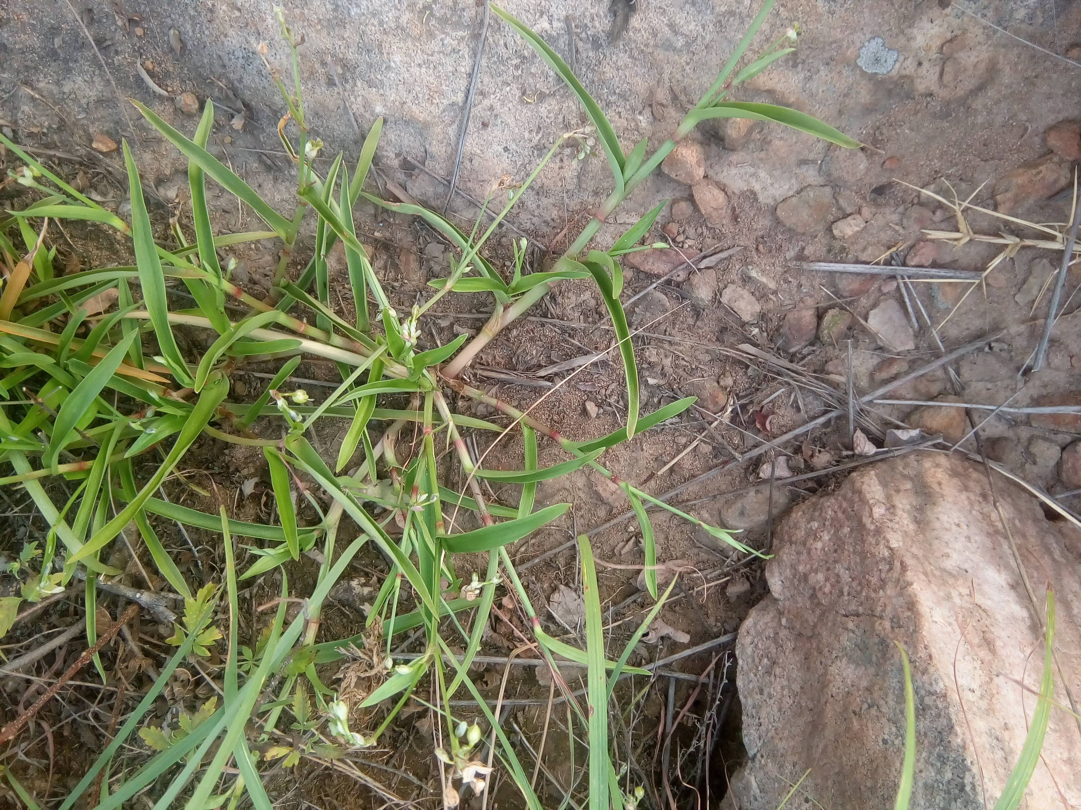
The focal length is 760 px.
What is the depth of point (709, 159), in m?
0.264
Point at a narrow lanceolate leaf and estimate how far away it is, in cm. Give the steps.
Location: (151, 274)
Edges: (126, 140), (184, 384)
Size in pixels = sqrt((184 - 126)**2 + (384 - 140)**2) = 251 px
Actual size ~ 6.6 cm
Distance = focal length * actual size / size in pixels = 760 * 6.6 / 251 = 20.0 cm
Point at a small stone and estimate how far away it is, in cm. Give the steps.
Location: (1031, 184)
Edges: (995, 202), (1069, 164)
Size in pixels = sqrt((1069 - 995)**2 + (202 - 164)**2) = 83 px
Actual size ~ 2.8 cm
Distance = focal length * actual size / size in pixels = 760 * 2.8 / 83 = 25.6 cm
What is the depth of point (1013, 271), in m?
0.267
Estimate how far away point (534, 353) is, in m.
0.277
